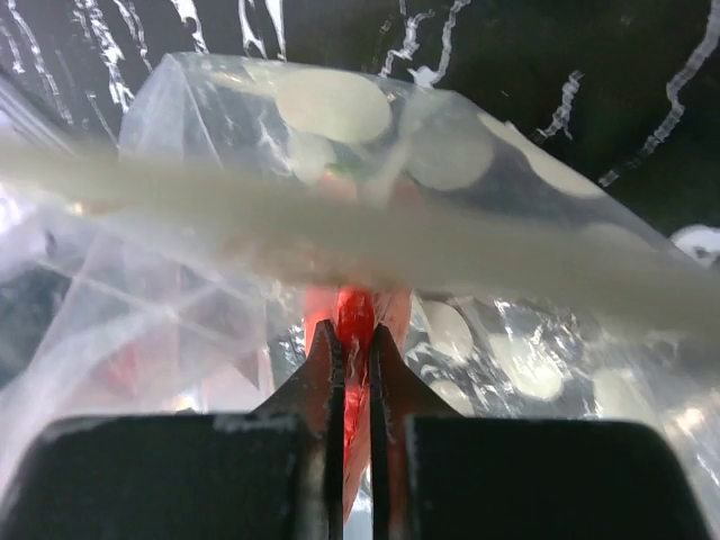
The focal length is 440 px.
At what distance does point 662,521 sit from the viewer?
3.0 cm

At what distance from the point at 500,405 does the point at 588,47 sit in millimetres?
151

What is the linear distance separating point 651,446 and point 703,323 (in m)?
0.111

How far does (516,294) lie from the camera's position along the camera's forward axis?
6.18 inches

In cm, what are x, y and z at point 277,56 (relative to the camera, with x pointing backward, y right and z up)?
(-16.9, -3.4, 8.4)

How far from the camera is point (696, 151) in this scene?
0.098 meters

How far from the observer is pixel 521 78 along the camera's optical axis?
0.376 feet

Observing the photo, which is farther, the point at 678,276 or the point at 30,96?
the point at 30,96

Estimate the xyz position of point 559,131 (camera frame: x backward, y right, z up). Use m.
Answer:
(-0.116, 0.052, 0.038)

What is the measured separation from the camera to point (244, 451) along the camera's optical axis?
0.039 m

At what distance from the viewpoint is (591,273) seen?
133 mm

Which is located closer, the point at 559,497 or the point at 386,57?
the point at 559,497

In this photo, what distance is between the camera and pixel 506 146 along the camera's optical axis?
0.127m

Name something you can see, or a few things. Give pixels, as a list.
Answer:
- zip strip (339, 231)

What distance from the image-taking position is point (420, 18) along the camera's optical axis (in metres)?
0.123

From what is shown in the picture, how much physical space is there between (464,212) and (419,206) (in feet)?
0.067

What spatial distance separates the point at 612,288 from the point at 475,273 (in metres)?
0.048

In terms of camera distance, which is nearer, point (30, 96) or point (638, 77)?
point (638, 77)
